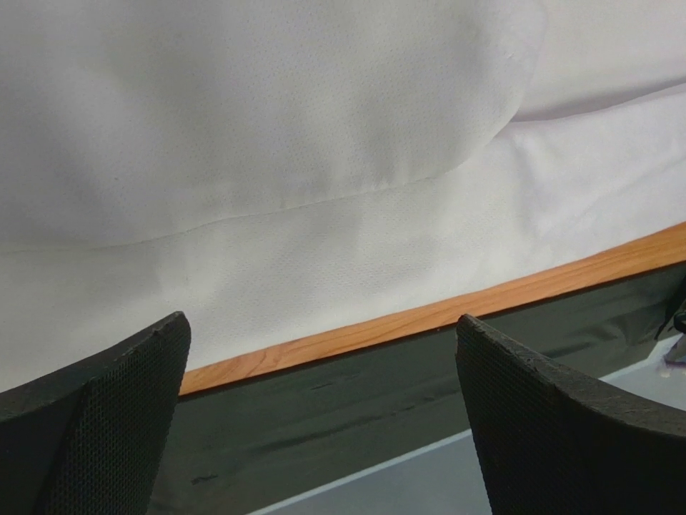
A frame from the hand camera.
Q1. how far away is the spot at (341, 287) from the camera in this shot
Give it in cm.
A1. 20.7 cm.

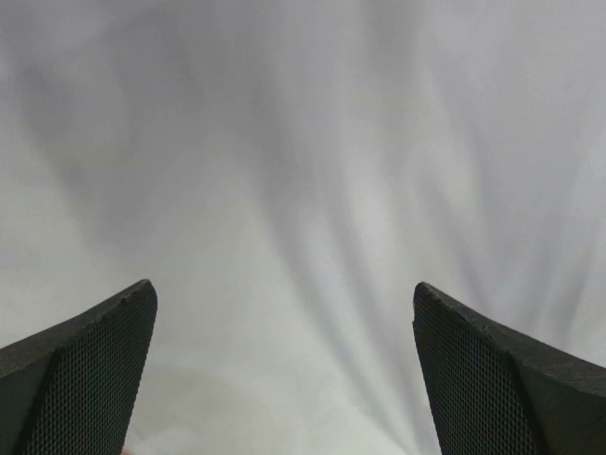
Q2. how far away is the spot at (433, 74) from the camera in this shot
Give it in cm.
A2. 20.3 cm.

